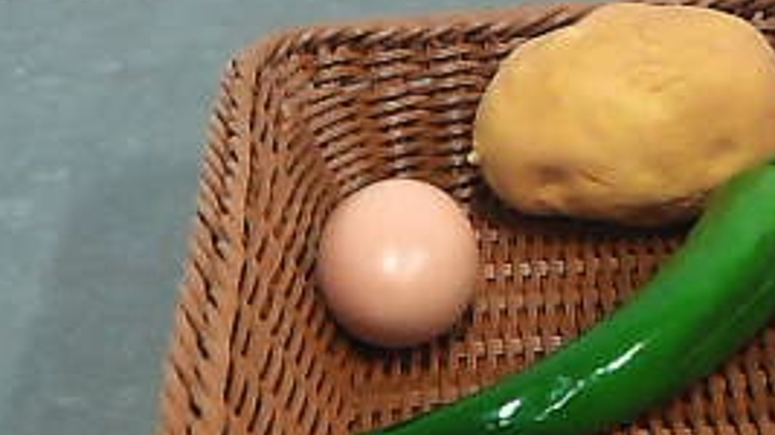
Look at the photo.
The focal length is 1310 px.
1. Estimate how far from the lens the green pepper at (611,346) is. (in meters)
Roughly 0.309 m from the viewpoint.
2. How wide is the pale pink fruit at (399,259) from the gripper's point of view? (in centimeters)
Roughly 4.2 cm.
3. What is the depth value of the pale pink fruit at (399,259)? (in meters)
Close to 0.331 m.
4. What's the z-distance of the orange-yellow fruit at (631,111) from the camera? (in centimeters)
I'd say 36.2 cm.
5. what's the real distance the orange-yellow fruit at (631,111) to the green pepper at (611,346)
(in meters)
Approximately 0.086 m.
